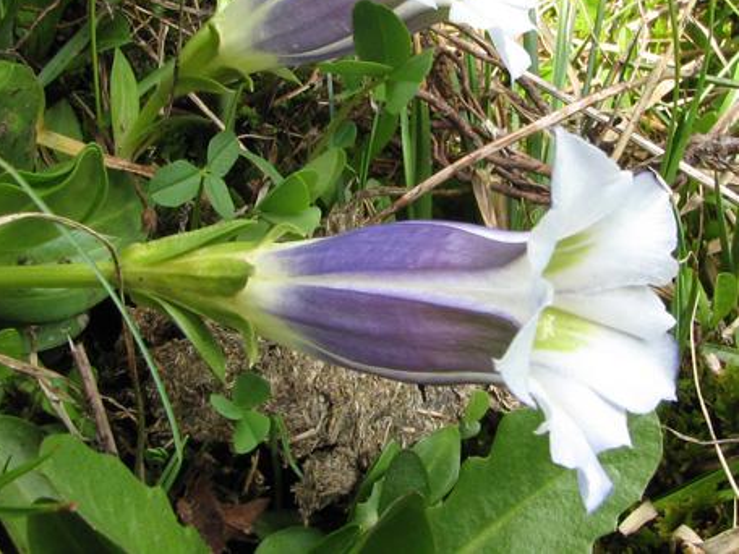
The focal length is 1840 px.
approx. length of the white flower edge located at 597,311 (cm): 3.9
